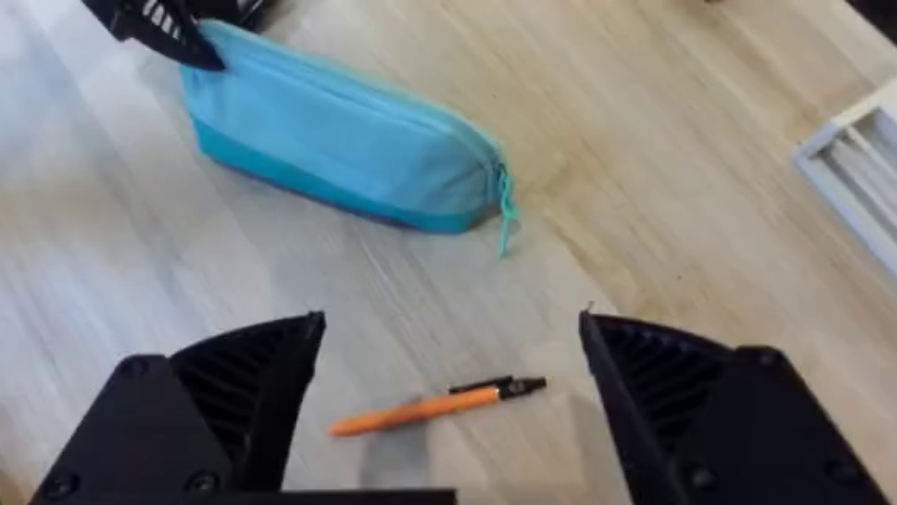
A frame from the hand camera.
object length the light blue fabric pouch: 9.8 inches
